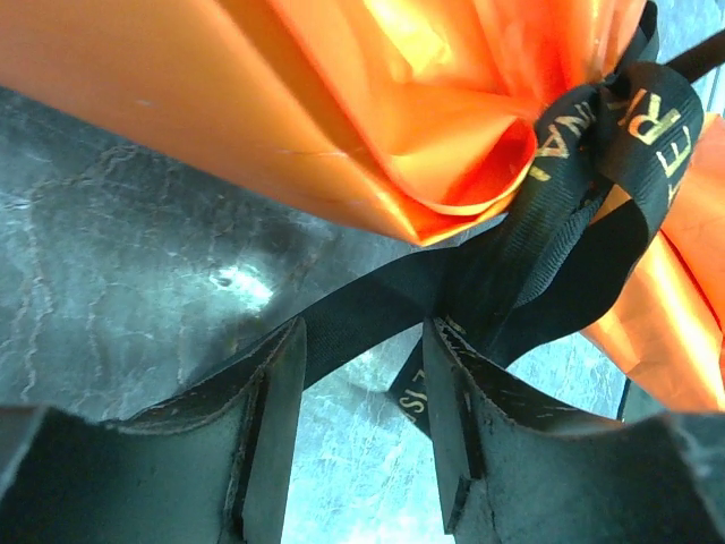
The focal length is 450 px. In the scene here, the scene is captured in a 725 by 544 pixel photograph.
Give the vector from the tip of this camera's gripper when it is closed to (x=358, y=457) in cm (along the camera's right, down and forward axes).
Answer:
(-0.3, 5.7, 3.4)

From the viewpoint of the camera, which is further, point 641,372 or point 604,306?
point 641,372

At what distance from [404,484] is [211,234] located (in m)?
0.135

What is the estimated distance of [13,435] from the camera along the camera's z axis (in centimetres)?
3.3

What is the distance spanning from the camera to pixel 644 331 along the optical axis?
0.142 meters

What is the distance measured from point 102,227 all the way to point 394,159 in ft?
0.315

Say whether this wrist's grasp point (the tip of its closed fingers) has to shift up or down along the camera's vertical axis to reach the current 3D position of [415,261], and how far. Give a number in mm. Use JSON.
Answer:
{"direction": "up", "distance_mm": 23}

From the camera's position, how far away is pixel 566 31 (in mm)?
128

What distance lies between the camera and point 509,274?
11.7 centimetres

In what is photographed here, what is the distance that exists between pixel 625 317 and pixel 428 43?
0.349 ft

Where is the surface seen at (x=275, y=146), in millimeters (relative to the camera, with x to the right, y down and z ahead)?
(-17, -23, 79)

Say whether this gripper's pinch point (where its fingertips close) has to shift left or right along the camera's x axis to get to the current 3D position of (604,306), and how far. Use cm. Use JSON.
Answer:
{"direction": "right", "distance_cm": 6.6}

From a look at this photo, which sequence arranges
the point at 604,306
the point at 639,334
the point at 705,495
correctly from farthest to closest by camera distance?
the point at 639,334
the point at 604,306
the point at 705,495

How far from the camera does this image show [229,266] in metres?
0.157

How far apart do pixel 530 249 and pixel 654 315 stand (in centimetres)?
5.7

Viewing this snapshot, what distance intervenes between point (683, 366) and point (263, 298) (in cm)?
14.2

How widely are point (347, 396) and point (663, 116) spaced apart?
141mm

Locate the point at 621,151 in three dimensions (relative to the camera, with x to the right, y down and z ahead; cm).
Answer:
(5.6, -2.7, 9.7)

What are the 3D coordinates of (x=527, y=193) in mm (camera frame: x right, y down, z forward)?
(39, -20, 108)

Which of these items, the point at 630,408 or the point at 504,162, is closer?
the point at 504,162

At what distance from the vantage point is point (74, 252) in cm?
13.2

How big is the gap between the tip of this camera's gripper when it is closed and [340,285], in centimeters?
3.6

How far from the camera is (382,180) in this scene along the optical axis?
0.288 feet

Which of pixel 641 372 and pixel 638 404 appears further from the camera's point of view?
pixel 638 404

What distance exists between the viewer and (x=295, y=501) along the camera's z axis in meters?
0.167

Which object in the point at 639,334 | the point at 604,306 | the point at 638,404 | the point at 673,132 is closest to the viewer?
the point at 673,132

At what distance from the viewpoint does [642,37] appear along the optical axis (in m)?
0.139
